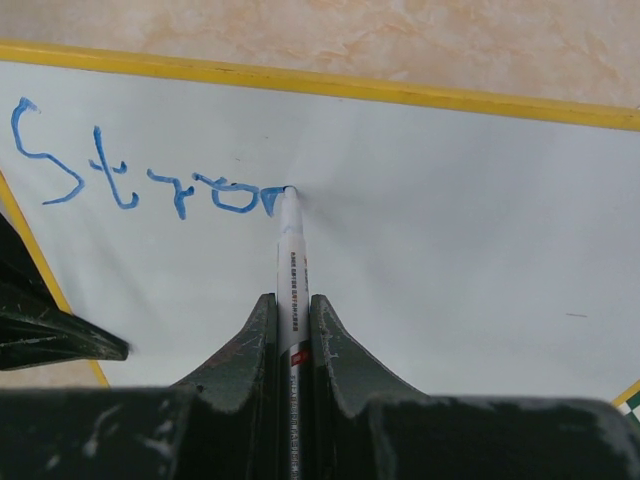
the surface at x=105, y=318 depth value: 0.25 metres
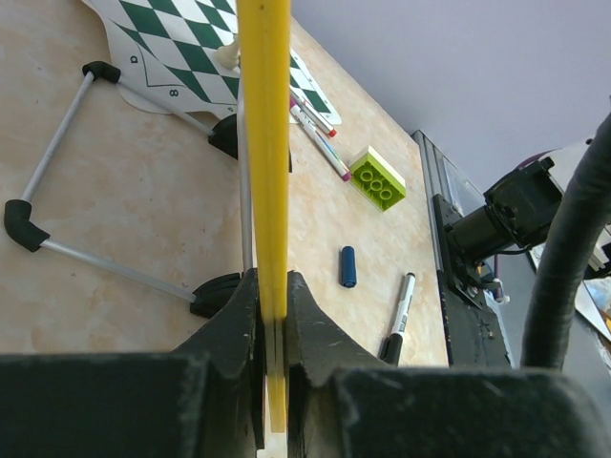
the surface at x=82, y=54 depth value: 0.27 metres
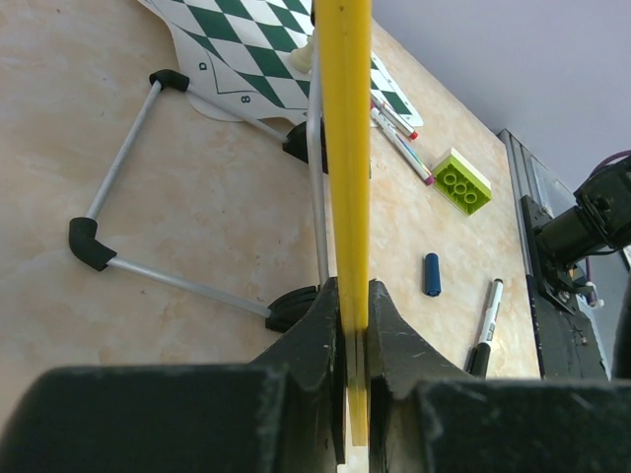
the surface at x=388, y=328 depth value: 0.10 metres
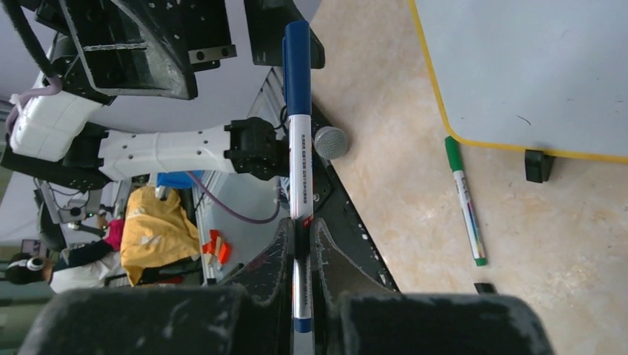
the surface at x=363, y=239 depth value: 0.45 metres
